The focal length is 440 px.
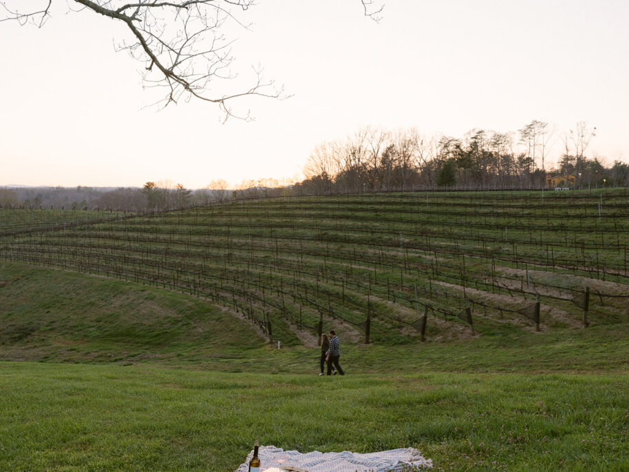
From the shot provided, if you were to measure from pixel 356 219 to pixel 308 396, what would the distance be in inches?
1959

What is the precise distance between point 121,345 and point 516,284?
25.0 metres

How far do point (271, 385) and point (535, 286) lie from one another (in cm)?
2063

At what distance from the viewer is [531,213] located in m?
48.2

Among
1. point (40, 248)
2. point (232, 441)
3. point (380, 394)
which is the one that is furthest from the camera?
point (40, 248)

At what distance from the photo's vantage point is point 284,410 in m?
7.72

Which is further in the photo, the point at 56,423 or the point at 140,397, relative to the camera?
the point at 140,397

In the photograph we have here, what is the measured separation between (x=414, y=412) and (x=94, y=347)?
83.1 ft

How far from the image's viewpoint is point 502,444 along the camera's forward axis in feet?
17.7

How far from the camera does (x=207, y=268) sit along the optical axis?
136 ft

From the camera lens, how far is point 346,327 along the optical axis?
24181mm

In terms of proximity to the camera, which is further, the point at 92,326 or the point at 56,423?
the point at 92,326

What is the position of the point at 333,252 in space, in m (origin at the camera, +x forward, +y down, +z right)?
(43.78, 1.62, 1.84)

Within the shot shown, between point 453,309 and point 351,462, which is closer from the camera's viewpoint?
point 351,462

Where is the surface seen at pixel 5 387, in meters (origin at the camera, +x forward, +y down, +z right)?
(9.90, 3.43, -6.99)

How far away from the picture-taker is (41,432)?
6523 millimetres

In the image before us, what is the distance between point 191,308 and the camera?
30.9 metres

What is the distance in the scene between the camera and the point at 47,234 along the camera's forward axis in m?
68.8

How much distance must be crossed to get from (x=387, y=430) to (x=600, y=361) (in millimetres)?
10562

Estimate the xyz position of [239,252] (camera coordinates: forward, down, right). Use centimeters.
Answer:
(4805, 186, -824)

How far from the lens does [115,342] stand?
28527 mm

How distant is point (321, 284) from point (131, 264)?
82.2 feet

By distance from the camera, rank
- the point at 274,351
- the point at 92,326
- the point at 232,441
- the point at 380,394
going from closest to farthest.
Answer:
the point at 232,441 → the point at 380,394 → the point at 274,351 → the point at 92,326
